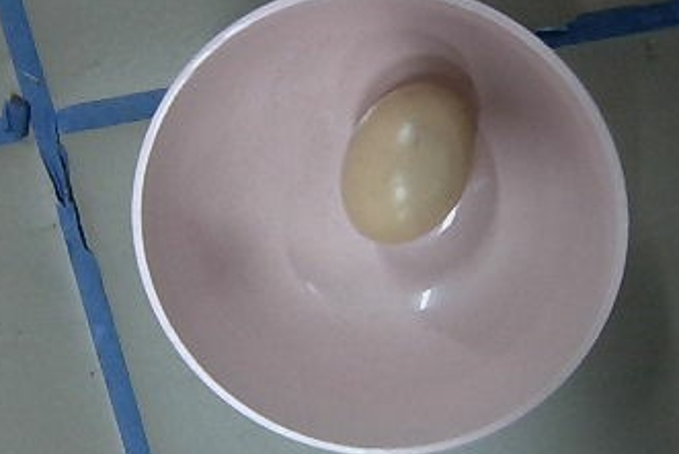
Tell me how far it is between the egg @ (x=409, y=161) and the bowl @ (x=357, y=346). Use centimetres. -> It comes to 6.8 cm.
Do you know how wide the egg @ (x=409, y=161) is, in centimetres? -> 4.0 cm
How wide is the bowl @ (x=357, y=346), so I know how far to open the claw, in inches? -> Somewhere near 5.7 in.
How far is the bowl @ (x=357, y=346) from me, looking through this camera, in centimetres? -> It's 31.6 cm away.
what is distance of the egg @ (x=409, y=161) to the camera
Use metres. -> I'd say 0.288 m.
